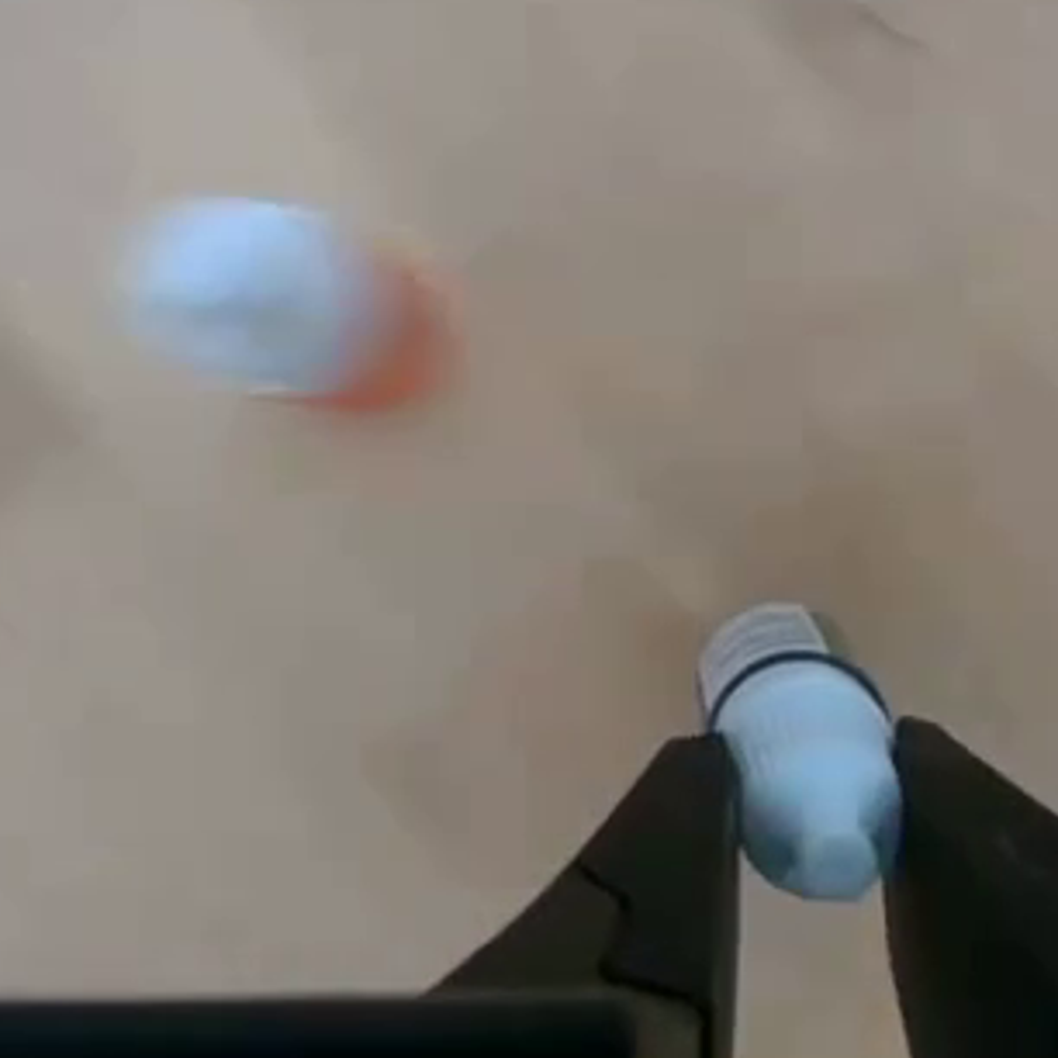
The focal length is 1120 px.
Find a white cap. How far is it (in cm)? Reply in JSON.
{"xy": [250, 281], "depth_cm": 9.0}
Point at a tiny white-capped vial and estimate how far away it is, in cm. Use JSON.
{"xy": [796, 710], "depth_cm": 9.8}
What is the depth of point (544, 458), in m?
0.137
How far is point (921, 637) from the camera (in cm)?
14.1
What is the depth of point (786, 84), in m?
0.133
